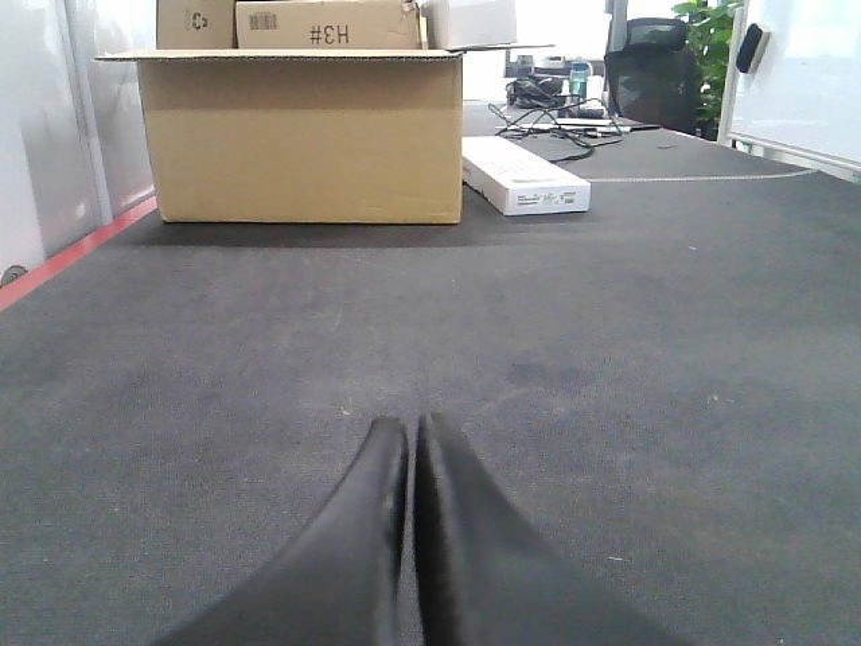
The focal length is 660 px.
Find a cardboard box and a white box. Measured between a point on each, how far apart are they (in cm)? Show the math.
Cardboard box: pixel (264, 135), depth ≈ 94.4 cm
White box: pixel (518, 182), depth ≈ 107.0 cm
Gap across the image ≈ 38.3 cm
Depth gap = 107.0 - 94.4 = 12.6 cm
Total distance = √(gap across the image² + depth gap²) = √(38.3² + 12.6²) = 40.3 cm
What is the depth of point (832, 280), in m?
0.748
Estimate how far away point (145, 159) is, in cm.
122.7
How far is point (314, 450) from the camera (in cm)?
44.3
